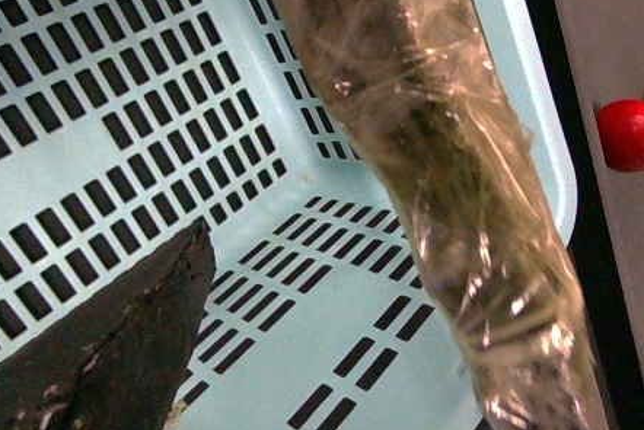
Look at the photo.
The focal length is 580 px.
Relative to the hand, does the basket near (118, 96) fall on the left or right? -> left
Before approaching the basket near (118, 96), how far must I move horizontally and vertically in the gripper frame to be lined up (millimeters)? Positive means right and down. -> [-168, 80]
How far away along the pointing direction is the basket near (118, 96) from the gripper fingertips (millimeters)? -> 228
